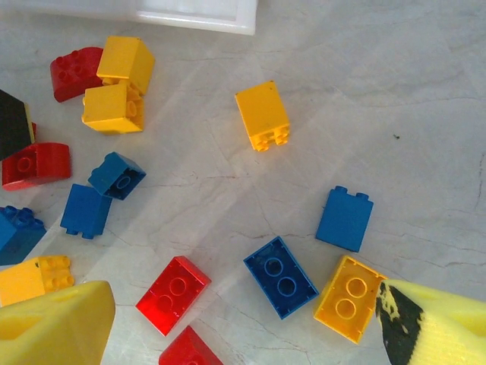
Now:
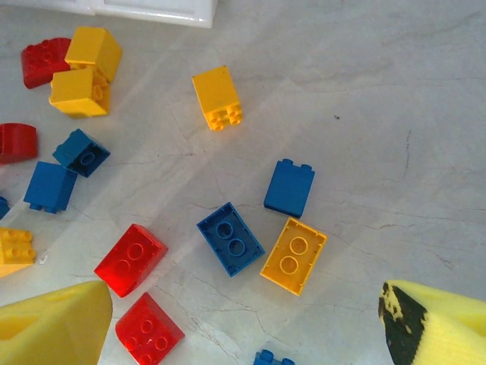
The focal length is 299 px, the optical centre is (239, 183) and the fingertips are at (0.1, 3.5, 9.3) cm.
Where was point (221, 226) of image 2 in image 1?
[270, 262]
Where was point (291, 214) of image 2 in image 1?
[347, 249]
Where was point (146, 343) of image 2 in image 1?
out of view
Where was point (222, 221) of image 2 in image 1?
[270, 257]
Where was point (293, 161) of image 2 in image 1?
[347, 189]
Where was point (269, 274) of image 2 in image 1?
[324, 318]
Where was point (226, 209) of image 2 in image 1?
[276, 244]
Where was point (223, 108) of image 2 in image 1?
[271, 130]
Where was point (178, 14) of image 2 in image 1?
[218, 21]
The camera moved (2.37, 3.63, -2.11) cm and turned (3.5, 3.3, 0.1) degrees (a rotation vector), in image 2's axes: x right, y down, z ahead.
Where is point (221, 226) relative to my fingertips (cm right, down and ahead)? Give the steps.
Match in image 1: (270, 262)
Lens distortion: small
Corrected for the turn = (270, 262) rotated by (-3.5, -3.3, -0.1) degrees = (253, 281)
Parallax in y = 281 − 226 = 55 px
Pixels from centre = 281 − 183 = 98 px
Depth = (focal length × move down − pixels from centre × move ahead) / parallax = (299 × 3.63 − 98 × (-2.11)) / 55 = (1085.37 − (-206.78)) / 55 = 1292.15 / 55 = 23.5 cm
Right of the camera = (x − centre x) × depth / focal length = (221 − 239) × 23.5 / 299 = -1.4 cm
Down from the camera = (y − centre y) × depth / focal length = (226 − 183) × 23.5 / 299 = 3.4 cm
Offset = (right, down, depth) − fingertips = (-1.4, 3.4, 23.5) − (0.1, 3.5, 9.3) = (-1.5, -0.1, 14.2) cm
Between the fingers? no
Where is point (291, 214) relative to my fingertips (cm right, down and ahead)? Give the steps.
Match in image 1: (347, 249)
Lens distortion: small
Corrected for the turn = (347, 249) rotated by (-3.5, -3.3, -0.1) degrees = (330, 267)
Parallax in y = 267 − 214 = 53 px
Pixels from centre = 267 − 183 = 84 px
Depth = (focal length × move down − pixels from centre × move ahead) / parallax = (299 × 3.63 − 84 × (-2.11)) / 53 = (1085.37 − (-177.24)) / 53 = 1262.61 / 53 = 23.8 cm
Right of the camera = (x − centre x) × depth / focal length = (291 − 239) × 23.8 / 299 = 4.1 cm
Down from the camera = (y − centre y) × depth / focal length = (214 − 183) × 23.8 / 299 = 2.5 cm
Offset = (right, down, depth) − fingertips = (4.1, 2.5, 23.8) − (0.1, 3.5, 9.3) = (4.0, -1.0, 14.5) cm
Between the fingers? no
